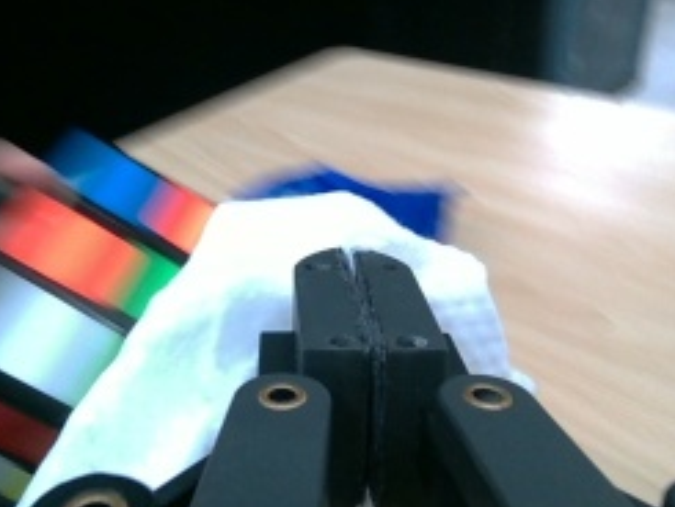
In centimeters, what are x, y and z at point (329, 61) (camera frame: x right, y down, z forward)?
(-1.0, -20.8, 65.7)

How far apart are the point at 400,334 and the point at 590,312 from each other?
0.25 metres

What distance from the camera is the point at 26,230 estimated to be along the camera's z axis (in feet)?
0.48

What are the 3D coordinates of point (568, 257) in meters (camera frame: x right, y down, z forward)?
(0.127, 0.002, 0.338)

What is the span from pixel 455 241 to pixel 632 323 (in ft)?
0.35

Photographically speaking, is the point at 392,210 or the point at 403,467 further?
the point at 392,210

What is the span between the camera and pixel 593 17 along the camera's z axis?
1.65 m

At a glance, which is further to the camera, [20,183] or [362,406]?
[20,183]

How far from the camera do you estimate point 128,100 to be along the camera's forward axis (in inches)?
42.65

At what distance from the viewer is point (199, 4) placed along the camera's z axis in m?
1.15

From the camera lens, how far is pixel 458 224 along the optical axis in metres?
0.38

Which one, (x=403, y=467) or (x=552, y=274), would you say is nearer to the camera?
(x=403, y=467)

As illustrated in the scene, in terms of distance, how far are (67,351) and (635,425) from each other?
21.8 centimetres

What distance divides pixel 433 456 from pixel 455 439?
10 millimetres

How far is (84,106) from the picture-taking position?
1022 millimetres

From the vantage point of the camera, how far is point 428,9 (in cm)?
140.8

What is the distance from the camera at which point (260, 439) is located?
61mm

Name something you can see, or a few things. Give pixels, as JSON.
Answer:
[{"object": "white wipe", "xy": [185, 334]}]
